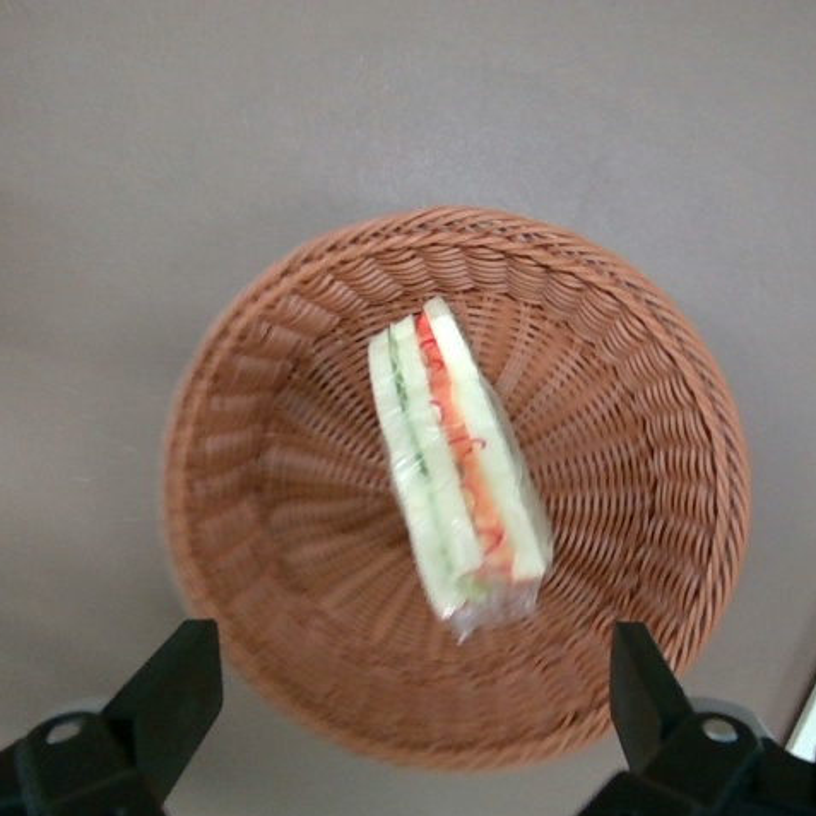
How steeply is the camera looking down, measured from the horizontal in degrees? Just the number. 78
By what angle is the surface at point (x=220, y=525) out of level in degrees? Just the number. 58
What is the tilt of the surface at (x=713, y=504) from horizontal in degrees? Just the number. 65
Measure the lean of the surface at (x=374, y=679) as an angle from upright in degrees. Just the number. 36
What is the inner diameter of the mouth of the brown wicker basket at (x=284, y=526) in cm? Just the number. 27.1
